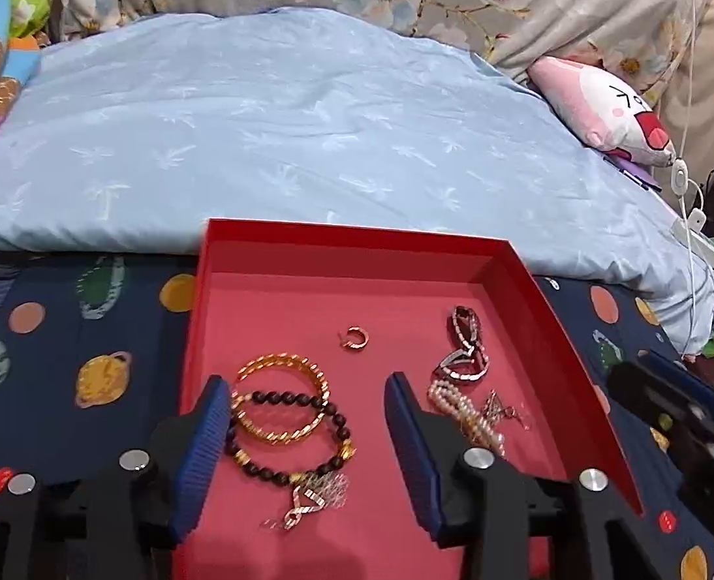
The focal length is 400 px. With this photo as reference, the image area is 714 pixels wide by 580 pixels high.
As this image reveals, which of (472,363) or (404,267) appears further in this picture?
(404,267)

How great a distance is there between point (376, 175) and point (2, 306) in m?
0.351

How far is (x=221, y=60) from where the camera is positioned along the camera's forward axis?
1.874 feet

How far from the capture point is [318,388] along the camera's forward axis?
0.769 feet

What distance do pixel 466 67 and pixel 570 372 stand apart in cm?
92.0

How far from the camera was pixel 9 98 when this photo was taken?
319mm

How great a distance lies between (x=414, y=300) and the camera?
314mm

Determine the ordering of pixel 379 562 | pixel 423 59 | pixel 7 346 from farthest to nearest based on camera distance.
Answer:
pixel 423 59, pixel 7 346, pixel 379 562

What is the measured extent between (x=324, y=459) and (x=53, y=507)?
0.166 metres

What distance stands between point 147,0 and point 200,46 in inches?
13.11

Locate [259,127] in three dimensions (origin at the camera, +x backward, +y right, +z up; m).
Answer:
(-0.398, -0.102, 0.175)

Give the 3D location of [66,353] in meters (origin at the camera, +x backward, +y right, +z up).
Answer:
(-0.208, -0.186, -0.043)

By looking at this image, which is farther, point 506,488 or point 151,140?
point 151,140

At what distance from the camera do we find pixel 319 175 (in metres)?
0.354

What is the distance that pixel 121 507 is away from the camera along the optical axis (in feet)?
0.186

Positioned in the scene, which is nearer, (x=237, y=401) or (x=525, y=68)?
(x=237, y=401)

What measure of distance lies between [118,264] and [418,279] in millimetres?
242

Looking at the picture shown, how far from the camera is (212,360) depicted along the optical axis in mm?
234

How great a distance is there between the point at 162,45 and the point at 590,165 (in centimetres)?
85.1

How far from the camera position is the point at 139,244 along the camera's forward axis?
0.258 metres

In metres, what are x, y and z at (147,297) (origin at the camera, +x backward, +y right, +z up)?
(-0.256, -0.148, -0.006)

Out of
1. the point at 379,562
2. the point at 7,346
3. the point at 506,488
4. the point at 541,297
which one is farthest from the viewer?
the point at 541,297

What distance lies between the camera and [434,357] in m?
0.279
